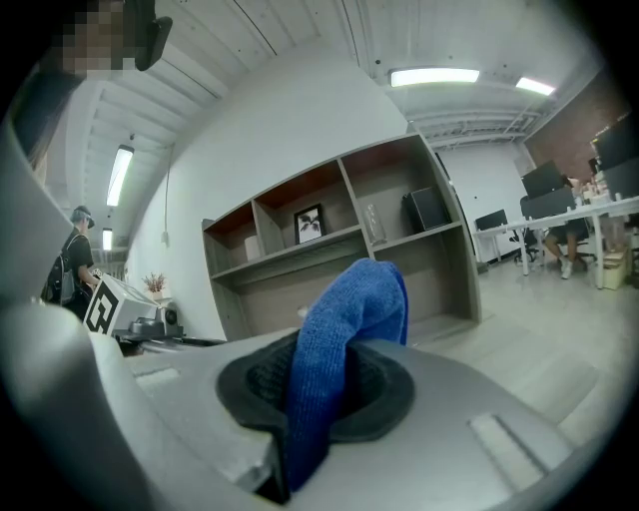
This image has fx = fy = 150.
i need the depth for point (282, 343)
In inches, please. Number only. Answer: 3
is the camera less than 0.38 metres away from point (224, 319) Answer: no
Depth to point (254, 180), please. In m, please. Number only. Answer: 0.69
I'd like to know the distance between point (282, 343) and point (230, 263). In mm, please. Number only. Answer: 714
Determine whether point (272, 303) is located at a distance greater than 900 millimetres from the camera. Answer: no
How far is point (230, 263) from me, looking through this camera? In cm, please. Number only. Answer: 66
